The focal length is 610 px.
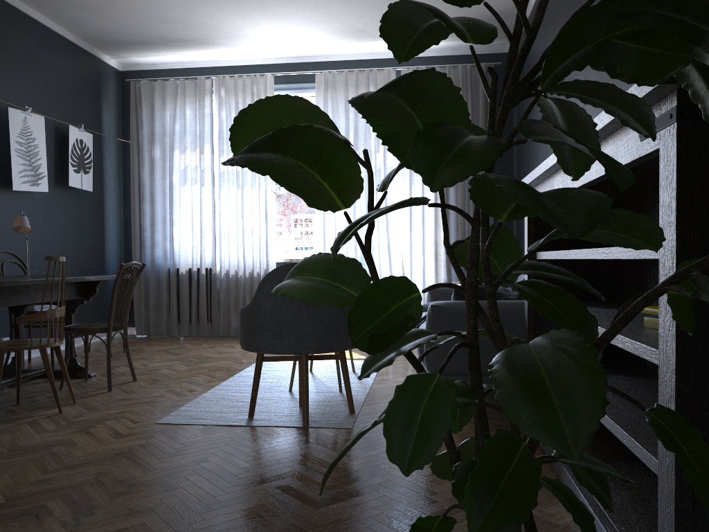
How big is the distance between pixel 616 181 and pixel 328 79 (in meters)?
6.09

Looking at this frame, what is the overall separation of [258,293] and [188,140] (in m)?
4.15

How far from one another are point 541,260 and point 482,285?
0.55 metres

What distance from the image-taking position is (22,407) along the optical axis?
3461 mm

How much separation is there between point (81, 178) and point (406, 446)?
5.90 meters

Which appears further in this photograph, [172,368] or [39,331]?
[39,331]

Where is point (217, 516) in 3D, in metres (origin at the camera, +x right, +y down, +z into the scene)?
(-0.44, 0.77, 1.96)

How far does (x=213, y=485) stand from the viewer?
2236 mm

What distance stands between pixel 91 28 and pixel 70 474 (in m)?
4.76

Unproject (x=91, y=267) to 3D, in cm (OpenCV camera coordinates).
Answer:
(-268, -9, 625)

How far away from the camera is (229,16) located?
550 cm

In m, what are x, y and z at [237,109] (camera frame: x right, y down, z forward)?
(-1.24, -1.76, 6.48)

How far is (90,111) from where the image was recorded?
6.25 metres

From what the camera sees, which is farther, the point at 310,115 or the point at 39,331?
the point at 39,331

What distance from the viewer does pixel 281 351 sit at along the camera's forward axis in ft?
9.87

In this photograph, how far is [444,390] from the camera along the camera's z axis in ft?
2.55

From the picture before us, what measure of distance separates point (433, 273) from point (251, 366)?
238cm

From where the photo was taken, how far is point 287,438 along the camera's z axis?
9.23 ft

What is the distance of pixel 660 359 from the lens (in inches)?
48.8

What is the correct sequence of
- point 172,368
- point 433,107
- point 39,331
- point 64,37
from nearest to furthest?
point 433,107 < point 172,368 < point 39,331 < point 64,37

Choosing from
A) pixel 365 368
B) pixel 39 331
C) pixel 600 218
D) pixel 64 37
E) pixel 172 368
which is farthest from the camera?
pixel 64 37

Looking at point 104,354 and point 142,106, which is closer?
point 104,354

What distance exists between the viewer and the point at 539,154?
16.2 feet
